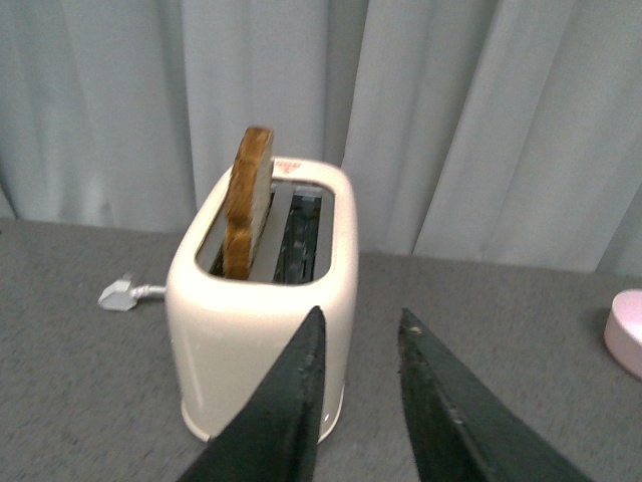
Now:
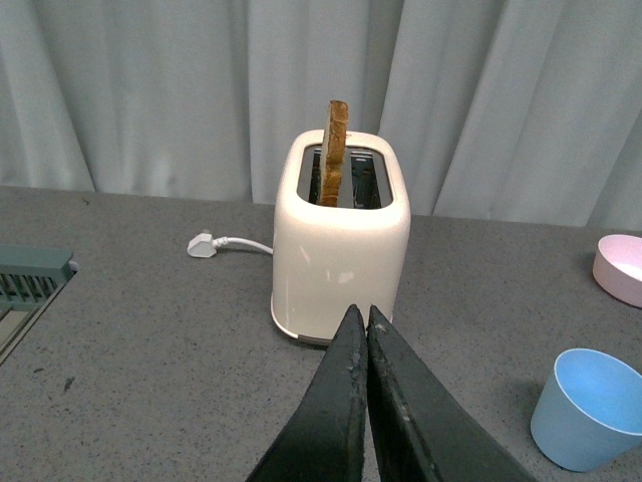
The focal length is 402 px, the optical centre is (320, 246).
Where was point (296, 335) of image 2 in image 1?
[207, 437]
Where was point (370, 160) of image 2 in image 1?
[319, 200]
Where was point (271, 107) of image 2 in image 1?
[214, 125]
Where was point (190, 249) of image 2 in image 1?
[102, 300]
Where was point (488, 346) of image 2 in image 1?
hidden
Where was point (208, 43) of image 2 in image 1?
[133, 46]
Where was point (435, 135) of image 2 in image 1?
[415, 161]
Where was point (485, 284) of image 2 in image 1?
[469, 352]
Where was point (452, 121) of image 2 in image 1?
[435, 145]
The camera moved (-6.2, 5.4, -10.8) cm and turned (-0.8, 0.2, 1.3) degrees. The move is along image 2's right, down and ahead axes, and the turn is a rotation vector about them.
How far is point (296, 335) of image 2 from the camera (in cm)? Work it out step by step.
In image 1: (207, 437)
Lens distortion: small
Without the rotation = (207, 437) rotated by (0.8, -0.2, -1.3) degrees = (211, 433)
Shift in y = 433 - 335 = 98 px
Pixels from centre = 433 - 246 = 187 px
Depth = (focal length × move down - pixels from centre × move ahead) / shift = (402 × 5.4 - 187 × (-10.8)) / 98 = (2170.8 - (-2019.6)) / 98 = 4190.4 / 98 = 42.8 cm
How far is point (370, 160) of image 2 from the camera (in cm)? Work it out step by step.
In image 1: (319, 200)
Lens distortion: small
Without the rotation = (319, 200) rotated by (0.8, -0.2, -1.3) degrees = (316, 194)
Shift in x = 316 - 370 = -54 px
Pixels from centre = 316 - 320 = -4 px
Depth = (focal length × move right - pixels from centre × move ahead) / shift = (402 × (-6.2) - (-4) × (-10.8)) / (-54) = (-2492.4 - 43.2) / (-54) = -2535.6 / (-54) = 47.0 cm
